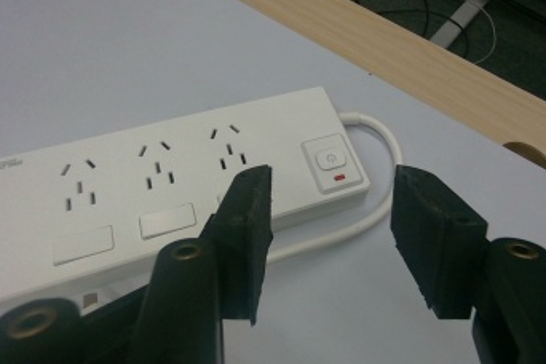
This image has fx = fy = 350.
1. In the real world, how wide is the power switch at pixel (328, 155)? In cm, please. Digits only.
2.8
2. How far away from the viewer does the power strip sit? In cm, please. Digits only.
19.6
3. Depth estimate for the power switch at pixel (328, 155), please. In cm, please. Digits only.
22.0
